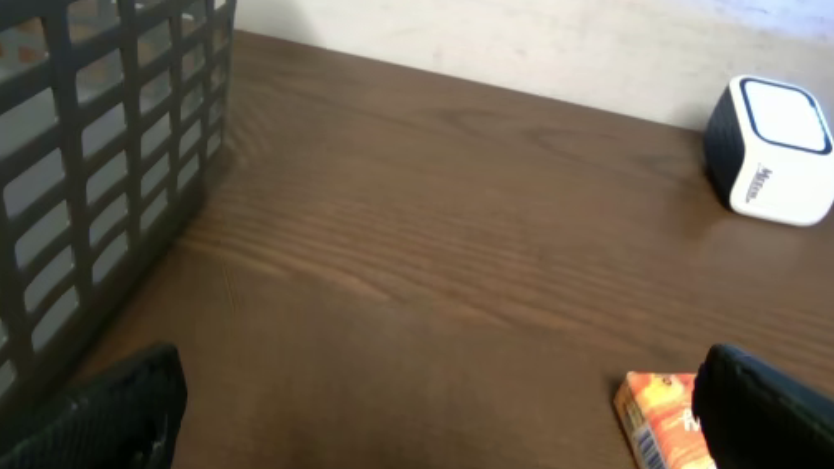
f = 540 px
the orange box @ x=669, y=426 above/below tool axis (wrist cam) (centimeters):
14 down
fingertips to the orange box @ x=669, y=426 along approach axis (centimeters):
10
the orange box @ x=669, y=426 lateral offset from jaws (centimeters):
11 right
